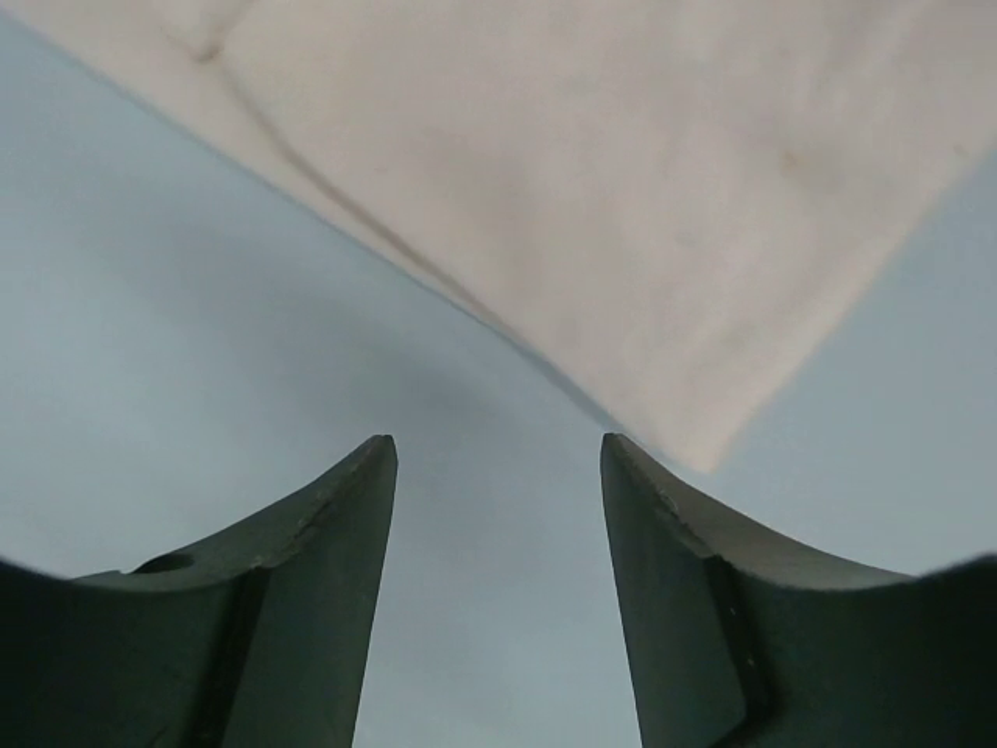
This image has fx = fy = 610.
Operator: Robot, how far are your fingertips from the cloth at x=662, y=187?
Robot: 0.118 metres
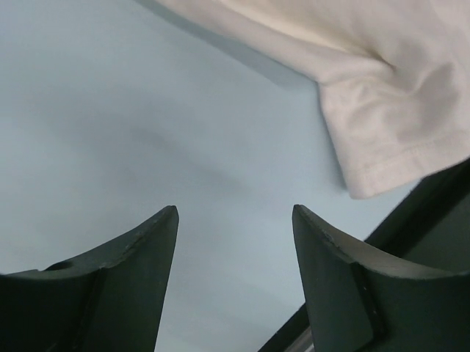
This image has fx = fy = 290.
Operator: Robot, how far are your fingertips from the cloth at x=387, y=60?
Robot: 0.138 metres
